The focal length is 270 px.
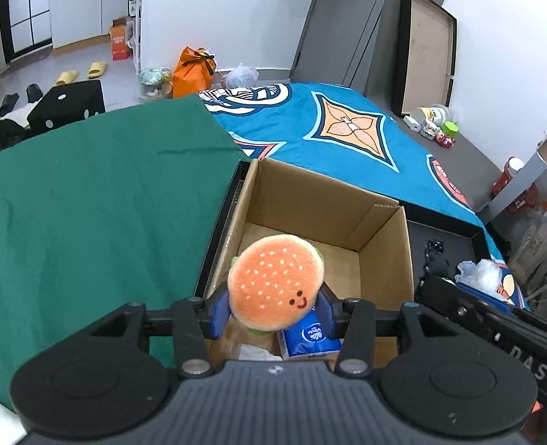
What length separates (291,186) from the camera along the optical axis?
0.257m

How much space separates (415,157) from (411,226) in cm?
20.2

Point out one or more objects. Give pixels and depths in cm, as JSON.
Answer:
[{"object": "blue tissue pack", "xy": [310, 339], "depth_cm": 20.9}, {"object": "blue patterned cloth", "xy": [332, 134], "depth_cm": 47.3}, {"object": "open cardboard box", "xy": [383, 268], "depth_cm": 25.0}, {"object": "orange hamburger plush", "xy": [276, 281], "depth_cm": 12.8}, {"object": "green cloth", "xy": [97, 199], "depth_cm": 30.1}]

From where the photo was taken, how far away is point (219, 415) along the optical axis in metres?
0.043

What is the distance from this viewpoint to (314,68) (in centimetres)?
138.1

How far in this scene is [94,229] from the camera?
27.6cm

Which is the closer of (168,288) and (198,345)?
(198,345)

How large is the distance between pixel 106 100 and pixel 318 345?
58.55 inches

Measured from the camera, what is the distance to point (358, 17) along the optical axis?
3.209 ft

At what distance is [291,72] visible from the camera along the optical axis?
61.26 inches

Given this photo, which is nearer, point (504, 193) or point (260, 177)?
point (260, 177)

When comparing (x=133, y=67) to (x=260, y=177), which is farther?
(x=133, y=67)

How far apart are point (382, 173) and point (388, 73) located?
0.417 m

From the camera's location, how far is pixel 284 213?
287 millimetres

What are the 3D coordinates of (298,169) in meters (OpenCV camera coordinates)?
(0.023, -0.048, 0.243)

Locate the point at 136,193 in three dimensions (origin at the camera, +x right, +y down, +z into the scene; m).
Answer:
(-0.179, -0.037, 0.320)

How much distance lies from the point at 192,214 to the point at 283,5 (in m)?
1.452

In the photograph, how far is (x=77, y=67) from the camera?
1304 millimetres
